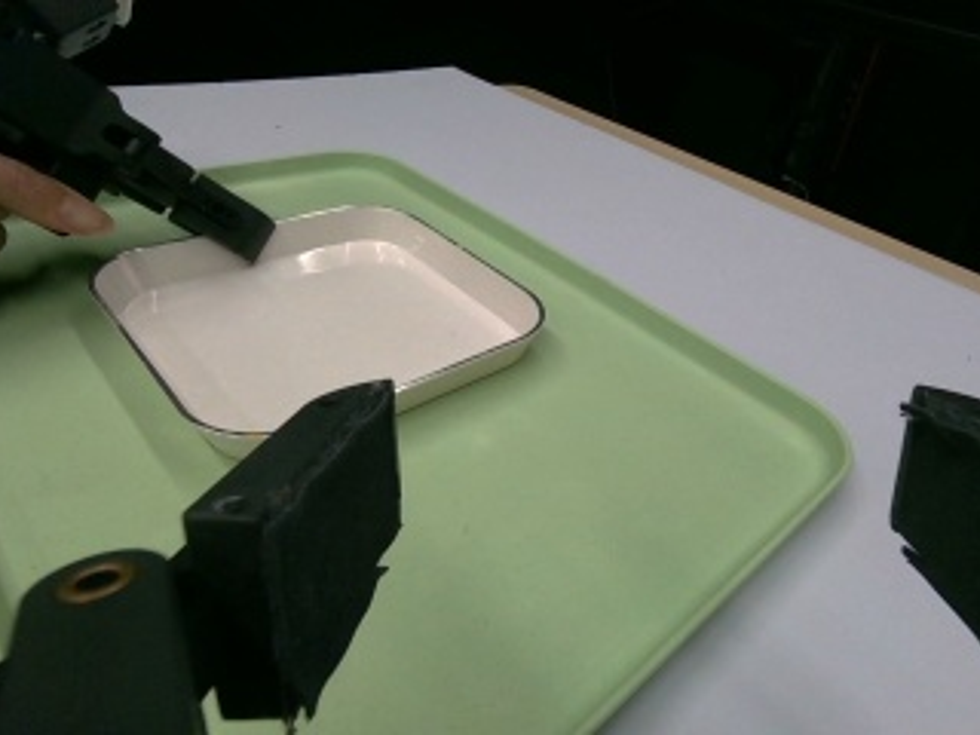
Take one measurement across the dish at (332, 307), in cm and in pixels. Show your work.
Real size ≈ 15.2 cm
Opposite edges: (148, 364), (495, 266)
Size in pixels = sqrt((495 - 148)^2 + (364 - 266)^2) = 361 px
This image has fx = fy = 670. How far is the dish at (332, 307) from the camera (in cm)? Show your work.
Depth = focal length * real size / size in pixels = 670 * 15.2 / 361 = 28.2 cm
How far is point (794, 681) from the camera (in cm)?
19.5
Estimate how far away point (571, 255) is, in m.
0.40
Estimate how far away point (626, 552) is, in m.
0.22
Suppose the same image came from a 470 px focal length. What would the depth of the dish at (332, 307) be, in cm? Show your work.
Depth = focal length * real size / size in pixels = 470 * 15.2 / 361 = 19.8 cm
